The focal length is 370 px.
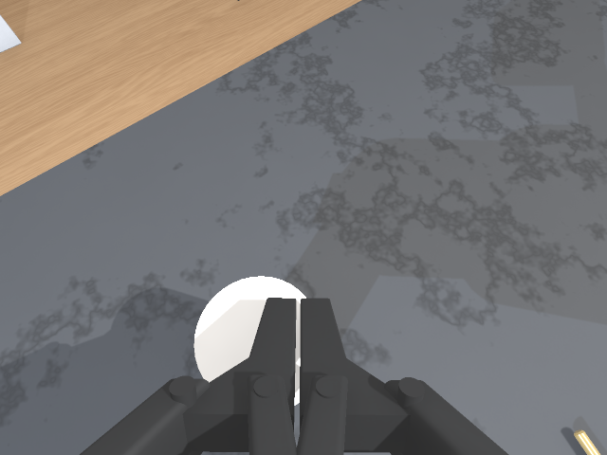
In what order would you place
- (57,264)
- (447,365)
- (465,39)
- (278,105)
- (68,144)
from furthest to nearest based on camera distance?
1. (68,144)
2. (465,39)
3. (278,105)
4. (57,264)
5. (447,365)

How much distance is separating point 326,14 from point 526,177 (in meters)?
1.26

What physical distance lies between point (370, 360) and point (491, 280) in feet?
0.23

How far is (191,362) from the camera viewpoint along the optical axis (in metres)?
0.16

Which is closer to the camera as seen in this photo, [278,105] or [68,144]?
[278,105]

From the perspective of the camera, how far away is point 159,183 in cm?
20.5

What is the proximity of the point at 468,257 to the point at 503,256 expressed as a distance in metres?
0.02

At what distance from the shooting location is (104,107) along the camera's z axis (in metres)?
1.07

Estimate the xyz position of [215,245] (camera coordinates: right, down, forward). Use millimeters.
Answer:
(-45, 9, 186)

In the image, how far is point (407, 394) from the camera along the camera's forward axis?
2.53 inches

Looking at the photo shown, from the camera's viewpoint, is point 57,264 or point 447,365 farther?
point 57,264

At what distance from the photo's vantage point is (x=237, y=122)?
0.22m

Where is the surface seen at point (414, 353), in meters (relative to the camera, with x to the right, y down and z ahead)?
(0.049, 0.055, 0.160)

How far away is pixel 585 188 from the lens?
197 mm

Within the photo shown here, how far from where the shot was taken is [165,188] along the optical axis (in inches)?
7.99

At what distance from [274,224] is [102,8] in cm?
151.4

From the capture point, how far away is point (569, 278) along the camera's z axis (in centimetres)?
17.4

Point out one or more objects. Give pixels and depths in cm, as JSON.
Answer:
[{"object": "cylinder", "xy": [239, 325], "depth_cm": 10.4}]
